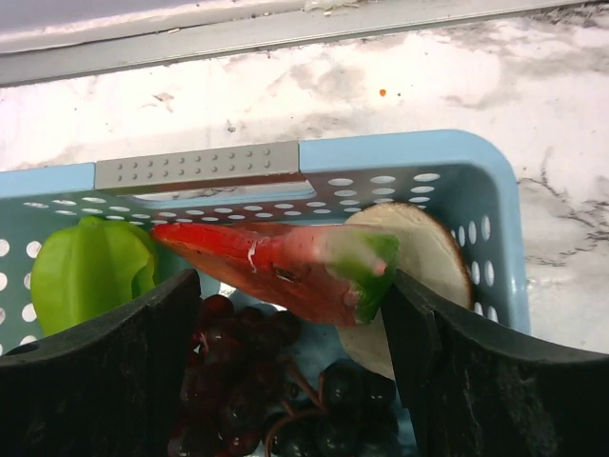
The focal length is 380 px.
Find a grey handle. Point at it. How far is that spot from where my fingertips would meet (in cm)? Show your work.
Where the fingertips would meet: pixel (289, 276), depth ≈ 14.9 cm
Grey handle: pixel (259, 164), depth ≈ 12.6 cm
Forward = object depth - fingertip depth = 12.6 - 14.9 = -2.3 cm
Right of the fingertips ≈ -0.9 cm
Down from the fingertips ≈ -4.0 cm
Total distance = sqrt(forward^2 + right^2 + down^2) = sqrt((-2.3)^2 + (-0.9)^2 + (-4.0)^2) = 4.7 cm
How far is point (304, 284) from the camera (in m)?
0.12
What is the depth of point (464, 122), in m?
0.19
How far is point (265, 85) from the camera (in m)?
0.22
